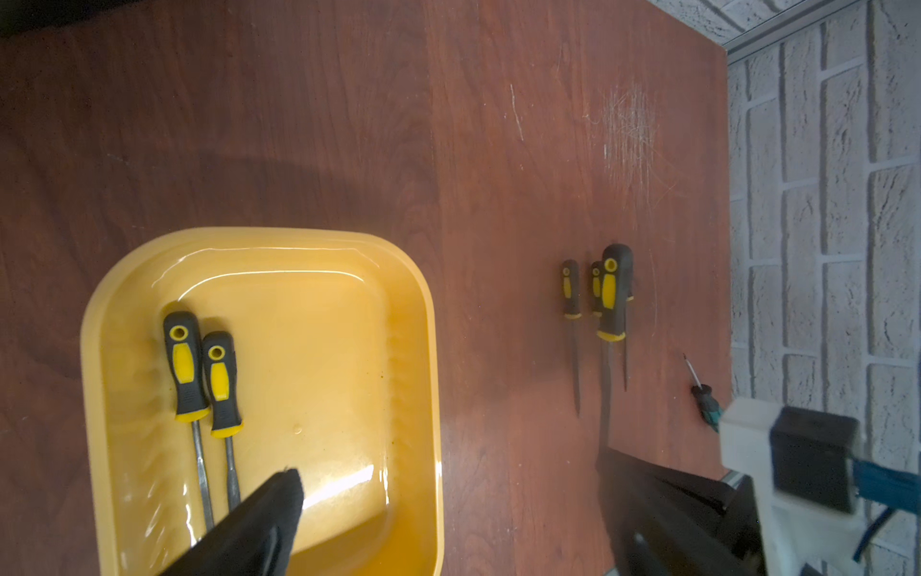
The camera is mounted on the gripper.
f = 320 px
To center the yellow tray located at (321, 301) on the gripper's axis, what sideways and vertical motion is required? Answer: 9.9 centimeters to the left / 2.5 centimeters down
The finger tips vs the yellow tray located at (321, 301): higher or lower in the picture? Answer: lower
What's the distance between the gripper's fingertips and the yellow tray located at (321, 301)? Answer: 18.1 centimeters
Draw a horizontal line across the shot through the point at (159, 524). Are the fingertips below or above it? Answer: above
